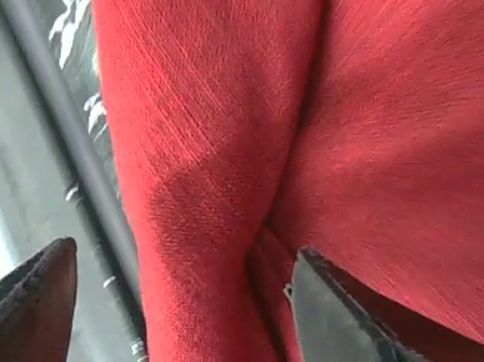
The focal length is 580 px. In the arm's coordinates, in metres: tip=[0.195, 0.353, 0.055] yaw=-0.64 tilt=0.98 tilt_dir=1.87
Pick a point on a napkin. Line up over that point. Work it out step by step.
Napkin: pixel (416, 117)
Going straight down, the gripper lands at: (251, 228)
Offset right in the picture ≈ 0.034 m
Offset up in the picture ≈ 0.035 m
Picture right, in the arm's axes = (cos(yaw), sin(yaw)) = (cos(-0.64), sin(-0.64)) = (0.802, -0.597)
Picture up, in the arm's axes = (-sin(yaw), cos(yaw)) = (0.597, 0.802)
Move = offset right × picture right + offset up × picture up = 0.034 × (0.802, -0.597) + 0.035 × (0.597, 0.802) = (0.048, 0.008) m
Target = tip + move = (0.195, 0.353) + (0.048, 0.008) = (0.243, 0.361) m
Distance to move = √(0.048² + 0.008²) = 0.049 m
Lined up to begin with (within 0.02 m)? 0.049 ≥ 0.02, so no
